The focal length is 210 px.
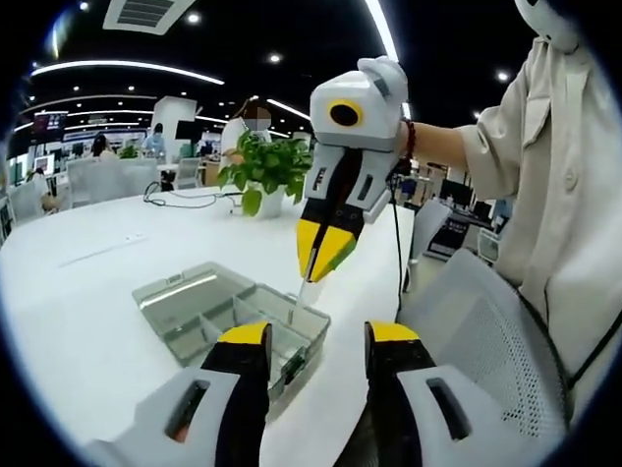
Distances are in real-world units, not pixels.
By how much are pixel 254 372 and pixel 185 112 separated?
596.5 cm

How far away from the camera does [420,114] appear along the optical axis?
371.7 cm

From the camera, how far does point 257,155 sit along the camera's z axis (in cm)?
65.3

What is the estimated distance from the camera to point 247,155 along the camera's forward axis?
2.187 ft

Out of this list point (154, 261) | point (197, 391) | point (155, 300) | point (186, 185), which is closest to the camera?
point (197, 391)

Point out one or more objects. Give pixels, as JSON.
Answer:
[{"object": "box", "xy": [310, 332]}, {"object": "clear divider", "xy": [303, 290]}]

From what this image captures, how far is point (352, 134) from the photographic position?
159mm

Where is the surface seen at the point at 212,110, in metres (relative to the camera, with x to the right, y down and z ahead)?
(-2.810, -3.467, 4.641)

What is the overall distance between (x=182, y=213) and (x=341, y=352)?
2.231 feet

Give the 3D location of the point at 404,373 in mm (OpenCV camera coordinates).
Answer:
(35, 53, 59)

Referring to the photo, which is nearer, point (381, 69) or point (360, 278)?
point (381, 69)

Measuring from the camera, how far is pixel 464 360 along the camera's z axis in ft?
0.431

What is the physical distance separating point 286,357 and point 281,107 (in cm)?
595.0

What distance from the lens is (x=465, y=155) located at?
22.0cm

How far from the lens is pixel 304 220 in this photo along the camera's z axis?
17.5 centimetres

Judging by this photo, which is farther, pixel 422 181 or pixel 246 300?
pixel 422 181

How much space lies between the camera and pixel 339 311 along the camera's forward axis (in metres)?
0.320

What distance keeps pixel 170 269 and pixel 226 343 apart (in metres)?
0.343
